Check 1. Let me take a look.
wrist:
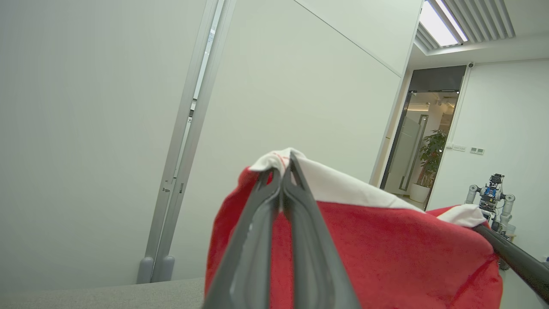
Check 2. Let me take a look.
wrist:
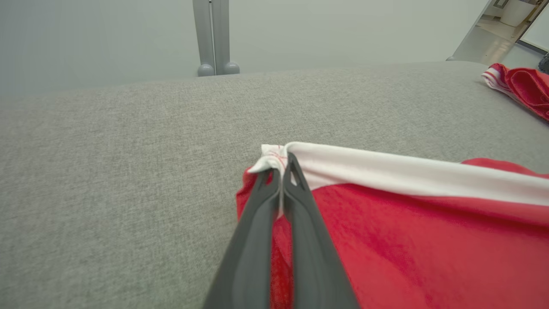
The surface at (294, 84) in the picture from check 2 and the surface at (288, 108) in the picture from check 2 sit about 0.05 m from each other.
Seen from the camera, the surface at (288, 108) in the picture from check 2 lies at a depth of 0.20 m.
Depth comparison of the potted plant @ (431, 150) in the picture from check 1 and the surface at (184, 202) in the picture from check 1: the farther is the potted plant @ (431, 150) in the picture from check 1.
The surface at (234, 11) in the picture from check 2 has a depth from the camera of 0.46 m.
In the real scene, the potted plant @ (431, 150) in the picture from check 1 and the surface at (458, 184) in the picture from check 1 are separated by 0.69 m, point to point.
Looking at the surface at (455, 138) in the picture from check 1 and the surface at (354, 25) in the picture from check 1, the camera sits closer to the surface at (354, 25) in the picture from check 1.
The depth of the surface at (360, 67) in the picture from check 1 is 1.00 m.
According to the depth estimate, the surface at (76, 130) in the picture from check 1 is 0.53 m from the camera.
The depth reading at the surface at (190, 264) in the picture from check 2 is 0.10 m.
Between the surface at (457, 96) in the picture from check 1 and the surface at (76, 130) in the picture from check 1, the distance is 4.54 m.
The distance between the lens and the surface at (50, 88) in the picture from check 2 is 0.42 m.
